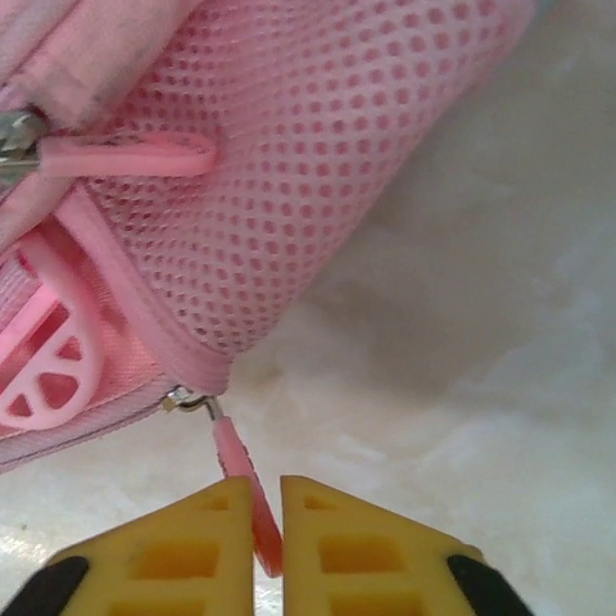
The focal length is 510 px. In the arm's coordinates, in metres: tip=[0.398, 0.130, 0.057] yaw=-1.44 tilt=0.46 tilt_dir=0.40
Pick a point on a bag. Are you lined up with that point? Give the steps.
Bag: pixel (103, 189)
Going straight down, the gripper lands at: (288, 439)
Offset right in the image: about -0.030 m
Offset up in the image: about 0.058 m
Image right, in the arm's axes = (cos(yaw), sin(yaw)) = (cos(-1.44), sin(-1.44)) = (0.130, -0.991)
Image up, in the arm's axes = (-sin(yaw), cos(yaw)) = (0.991, 0.130)
Move = offset right * image right + offset up * image up = -0.030 * (0.130, -0.991) + 0.058 * (0.991, 0.130) = (0.054, 0.037) m
New position = tip + move = (0.398, 0.130) + (0.054, 0.037) = (0.452, 0.167) m
Length of the move = sqrt(0.054^2 + 0.037^2) = 0.065 m
Lined up (within 0.02 m)? 0.065 >= 0.02, so no
